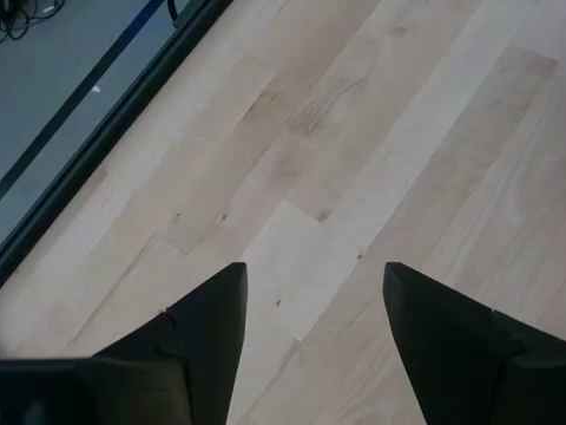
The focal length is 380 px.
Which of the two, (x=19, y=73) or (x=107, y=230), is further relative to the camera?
(x=19, y=73)

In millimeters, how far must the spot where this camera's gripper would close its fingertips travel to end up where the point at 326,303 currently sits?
237

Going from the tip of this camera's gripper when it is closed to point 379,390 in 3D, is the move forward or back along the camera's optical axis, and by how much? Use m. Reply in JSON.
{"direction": "forward", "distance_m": 0.199}

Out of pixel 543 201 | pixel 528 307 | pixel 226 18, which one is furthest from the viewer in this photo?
pixel 226 18

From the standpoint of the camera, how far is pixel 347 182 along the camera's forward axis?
36.5 centimetres

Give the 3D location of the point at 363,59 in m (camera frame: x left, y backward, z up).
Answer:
(-0.085, -0.400, 0.160)

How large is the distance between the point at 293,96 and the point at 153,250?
216 millimetres

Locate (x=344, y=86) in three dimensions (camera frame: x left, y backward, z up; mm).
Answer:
(-64, -395, 130)

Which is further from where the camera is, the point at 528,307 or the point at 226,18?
the point at 226,18

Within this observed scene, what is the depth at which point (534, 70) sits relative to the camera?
1.168ft

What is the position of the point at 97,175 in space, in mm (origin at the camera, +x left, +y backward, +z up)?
(210, -432, 42)

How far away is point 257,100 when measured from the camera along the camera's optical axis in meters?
0.413

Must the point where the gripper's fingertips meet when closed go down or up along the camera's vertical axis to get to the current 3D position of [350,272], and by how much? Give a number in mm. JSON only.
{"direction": "down", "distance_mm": 33}

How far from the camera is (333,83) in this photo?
0.399 m

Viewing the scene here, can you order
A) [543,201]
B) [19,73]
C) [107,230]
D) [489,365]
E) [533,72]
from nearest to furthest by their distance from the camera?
[489,365]
[543,201]
[533,72]
[107,230]
[19,73]

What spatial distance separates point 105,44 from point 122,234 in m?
1.614

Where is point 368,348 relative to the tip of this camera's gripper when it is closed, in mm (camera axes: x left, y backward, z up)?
(-61, -209, -94)

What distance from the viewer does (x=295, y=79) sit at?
41.1cm

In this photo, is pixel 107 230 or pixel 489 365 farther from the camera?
pixel 107 230

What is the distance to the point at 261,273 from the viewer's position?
1.174 feet

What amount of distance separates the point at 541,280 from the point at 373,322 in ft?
0.457

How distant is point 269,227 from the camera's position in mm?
369

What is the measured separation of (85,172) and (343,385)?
0.351 meters

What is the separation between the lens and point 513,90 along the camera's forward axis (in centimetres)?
35.5

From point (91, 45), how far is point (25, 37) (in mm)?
406

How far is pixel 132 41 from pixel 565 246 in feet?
5.821

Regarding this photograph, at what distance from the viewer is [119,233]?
0.404 metres
